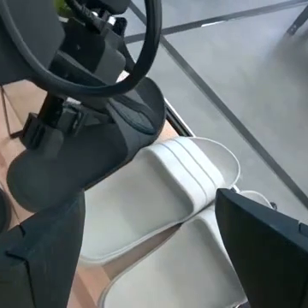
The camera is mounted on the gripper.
- How far from the tips of my gripper is the grey slides @ (150, 188)?
- Around 236 millimetres.
